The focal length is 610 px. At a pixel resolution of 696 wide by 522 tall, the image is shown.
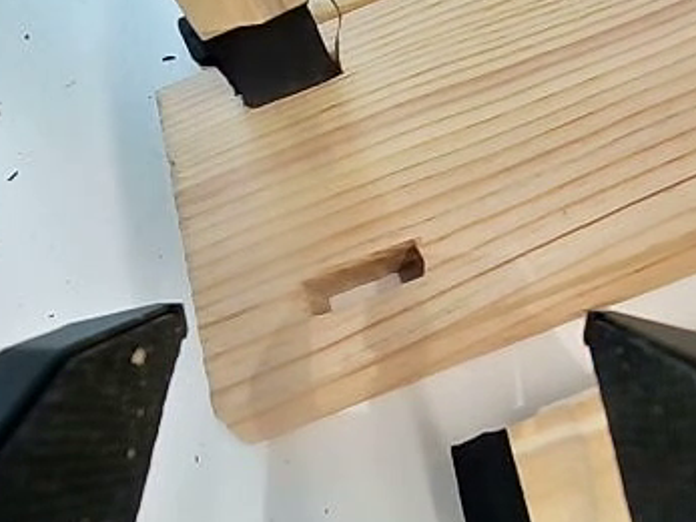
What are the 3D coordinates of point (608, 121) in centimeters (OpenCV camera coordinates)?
(7.6, -4.1, 17.2)

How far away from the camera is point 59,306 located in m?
0.224

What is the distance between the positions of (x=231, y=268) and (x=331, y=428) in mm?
55

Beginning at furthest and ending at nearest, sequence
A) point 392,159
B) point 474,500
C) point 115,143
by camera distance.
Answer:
point 115,143, point 392,159, point 474,500

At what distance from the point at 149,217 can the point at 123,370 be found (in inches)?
6.16

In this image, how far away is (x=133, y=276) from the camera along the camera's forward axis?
0.729ft

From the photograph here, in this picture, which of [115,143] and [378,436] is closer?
[378,436]

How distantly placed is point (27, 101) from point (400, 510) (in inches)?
9.34

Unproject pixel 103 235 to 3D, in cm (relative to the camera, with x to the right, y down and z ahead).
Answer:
(-8.9, -0.9, 23.4)

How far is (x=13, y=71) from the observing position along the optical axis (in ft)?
0.968

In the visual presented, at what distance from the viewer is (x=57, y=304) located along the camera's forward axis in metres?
0.225

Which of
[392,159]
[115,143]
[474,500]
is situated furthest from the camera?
[115,143]

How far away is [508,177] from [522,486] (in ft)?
0.278

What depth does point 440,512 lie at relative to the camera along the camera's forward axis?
15.7 centimetres

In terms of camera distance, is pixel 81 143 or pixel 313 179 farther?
pixel 81 143

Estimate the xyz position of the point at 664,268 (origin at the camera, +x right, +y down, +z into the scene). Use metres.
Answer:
(0.083, 0.002, 0.152)

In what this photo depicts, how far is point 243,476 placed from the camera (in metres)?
0.177

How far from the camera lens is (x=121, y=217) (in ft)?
0.777

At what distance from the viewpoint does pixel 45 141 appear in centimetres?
26.7

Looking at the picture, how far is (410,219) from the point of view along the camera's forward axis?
175mm

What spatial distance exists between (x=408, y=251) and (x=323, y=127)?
56 mm

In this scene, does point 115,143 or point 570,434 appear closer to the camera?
point 570,434
